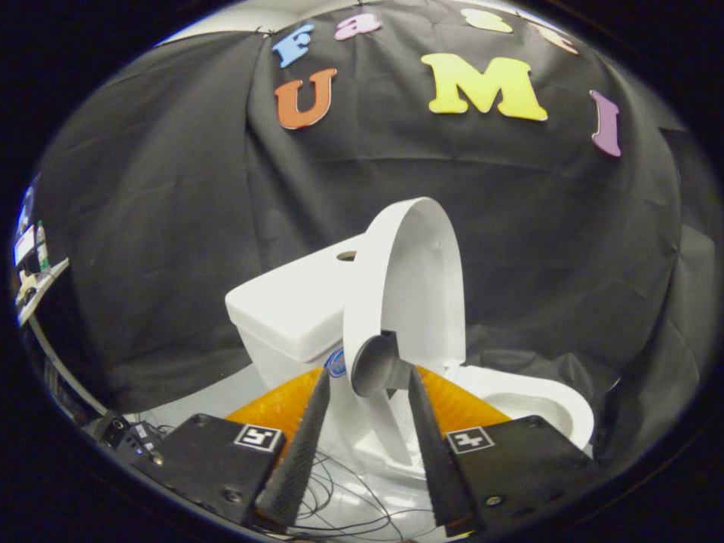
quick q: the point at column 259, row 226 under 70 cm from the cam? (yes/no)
no
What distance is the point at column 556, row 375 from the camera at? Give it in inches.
28.0 in.
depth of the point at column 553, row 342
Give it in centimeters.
That's 77.7 cm.
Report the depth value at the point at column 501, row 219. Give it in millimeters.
It's about 722 mm away.
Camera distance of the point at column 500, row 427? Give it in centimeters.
Around 6.1 cm.
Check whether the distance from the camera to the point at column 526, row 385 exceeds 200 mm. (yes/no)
yes
